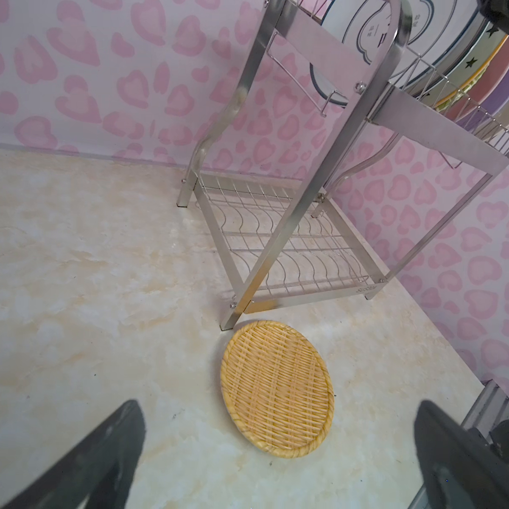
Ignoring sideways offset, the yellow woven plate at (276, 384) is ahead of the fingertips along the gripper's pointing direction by 9.0 in.
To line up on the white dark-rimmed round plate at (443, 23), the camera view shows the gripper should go up.
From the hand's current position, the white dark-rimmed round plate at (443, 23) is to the right.
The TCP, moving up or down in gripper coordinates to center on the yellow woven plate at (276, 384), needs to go 10.2 in down.
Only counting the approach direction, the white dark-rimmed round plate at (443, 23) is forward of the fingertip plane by 12.0 in.
